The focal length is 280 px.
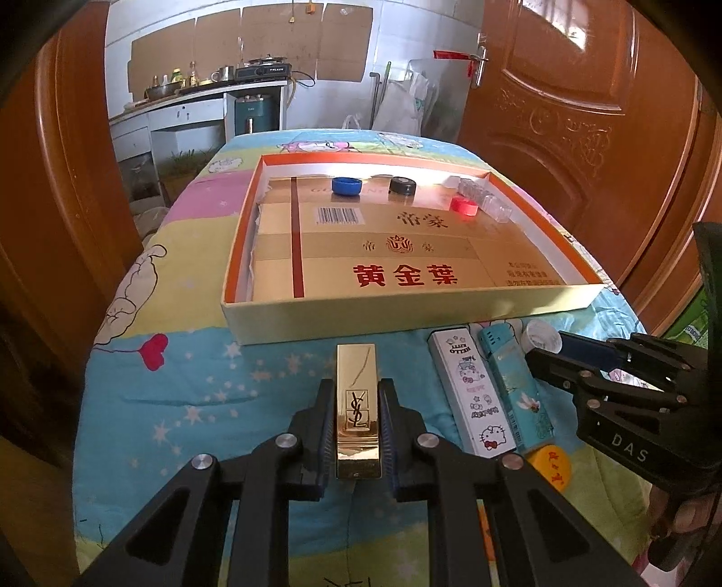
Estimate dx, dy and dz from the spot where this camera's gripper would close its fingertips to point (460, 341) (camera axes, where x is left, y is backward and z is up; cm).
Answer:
(-5.8, -2.0, 2.0)

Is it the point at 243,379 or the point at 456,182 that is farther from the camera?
the point at 456,182

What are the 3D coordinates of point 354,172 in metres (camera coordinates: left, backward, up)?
(0.004, -0.295, 0.168)

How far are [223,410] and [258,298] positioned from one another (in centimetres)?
7.2

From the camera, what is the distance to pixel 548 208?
1.914 feet

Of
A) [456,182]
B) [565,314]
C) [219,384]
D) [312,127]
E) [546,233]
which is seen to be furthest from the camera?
[312,127]

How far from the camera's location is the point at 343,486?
0.341 ft

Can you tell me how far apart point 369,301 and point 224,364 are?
0.270 feet

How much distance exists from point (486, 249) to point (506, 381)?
0.451 feet

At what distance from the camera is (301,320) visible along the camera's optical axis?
13.6cm

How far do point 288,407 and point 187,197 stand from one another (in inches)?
10.51

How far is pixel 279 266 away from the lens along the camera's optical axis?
17.8 centimetres

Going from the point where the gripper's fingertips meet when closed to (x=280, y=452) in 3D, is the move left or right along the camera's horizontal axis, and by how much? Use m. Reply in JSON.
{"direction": "left", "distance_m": 0.023}

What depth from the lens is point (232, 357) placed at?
0.446ft

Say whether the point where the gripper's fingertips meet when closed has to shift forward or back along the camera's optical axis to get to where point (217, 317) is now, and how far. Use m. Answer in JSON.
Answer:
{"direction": "forward", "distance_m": 0.021}

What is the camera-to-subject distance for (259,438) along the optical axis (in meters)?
0.111

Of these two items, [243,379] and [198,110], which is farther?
[198,110]

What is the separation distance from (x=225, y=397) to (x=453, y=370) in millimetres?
117

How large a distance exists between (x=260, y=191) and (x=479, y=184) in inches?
11.04

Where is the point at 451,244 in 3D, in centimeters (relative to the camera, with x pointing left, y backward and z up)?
(-7.9, -22.1, 6.1)

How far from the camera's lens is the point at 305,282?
0.174 meters

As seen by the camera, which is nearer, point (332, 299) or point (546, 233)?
point (332, 299)

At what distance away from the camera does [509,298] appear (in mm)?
157

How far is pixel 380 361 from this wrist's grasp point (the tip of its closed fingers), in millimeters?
23

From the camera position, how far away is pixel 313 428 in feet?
0.291

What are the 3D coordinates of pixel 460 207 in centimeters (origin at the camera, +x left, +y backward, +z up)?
(-10.7, -26.2, 11.4)

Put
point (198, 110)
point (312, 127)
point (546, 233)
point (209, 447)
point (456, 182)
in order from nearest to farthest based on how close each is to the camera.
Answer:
point (209, 447), point (546, 233), point (456, 182), point (198, 110), point (312, 127)
